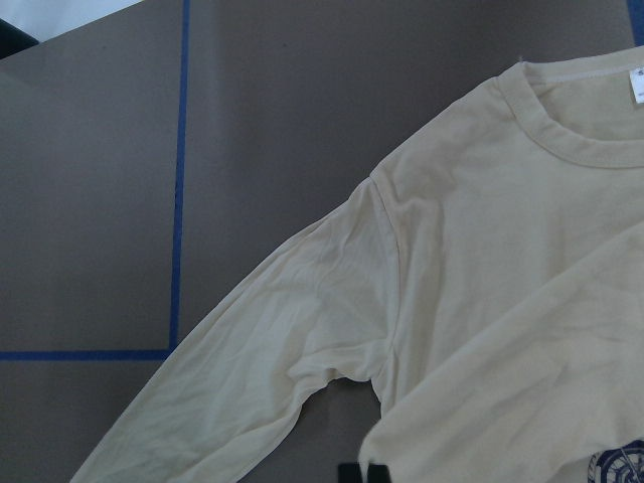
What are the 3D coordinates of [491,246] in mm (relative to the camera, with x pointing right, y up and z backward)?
(119, -4, -329)

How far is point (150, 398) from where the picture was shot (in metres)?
0.43

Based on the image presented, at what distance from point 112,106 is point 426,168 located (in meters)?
0.37

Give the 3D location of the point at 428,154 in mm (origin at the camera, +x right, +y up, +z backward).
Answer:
(82, 67, -362)

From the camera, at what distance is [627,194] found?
0.30 m

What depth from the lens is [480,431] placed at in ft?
0.90

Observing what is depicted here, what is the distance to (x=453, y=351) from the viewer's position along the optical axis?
0.33 metres

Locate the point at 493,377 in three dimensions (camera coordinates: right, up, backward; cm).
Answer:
(10.0, -8.1, -27.3)

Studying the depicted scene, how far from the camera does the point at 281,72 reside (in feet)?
1.44

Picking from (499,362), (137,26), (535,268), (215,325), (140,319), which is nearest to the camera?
(499,362)

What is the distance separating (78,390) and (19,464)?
0.11 meters

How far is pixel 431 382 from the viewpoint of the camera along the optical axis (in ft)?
0.92

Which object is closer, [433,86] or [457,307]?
[457,307]

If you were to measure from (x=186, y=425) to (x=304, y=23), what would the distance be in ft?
1.25

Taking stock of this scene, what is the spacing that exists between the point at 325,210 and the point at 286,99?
0.385ft

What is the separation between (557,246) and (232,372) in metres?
0.27

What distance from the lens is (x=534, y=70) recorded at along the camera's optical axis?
343 millimetres

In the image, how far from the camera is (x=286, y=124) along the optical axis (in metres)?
0.42

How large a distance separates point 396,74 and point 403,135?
0.05 metres

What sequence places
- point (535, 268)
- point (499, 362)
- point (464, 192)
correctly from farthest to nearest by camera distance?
point (464, 192), point (535, 268), point (499, 362)

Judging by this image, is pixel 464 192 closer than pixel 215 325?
Yes

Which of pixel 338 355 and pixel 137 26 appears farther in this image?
pixel 137 26

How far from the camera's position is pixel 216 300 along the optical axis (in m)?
0.42
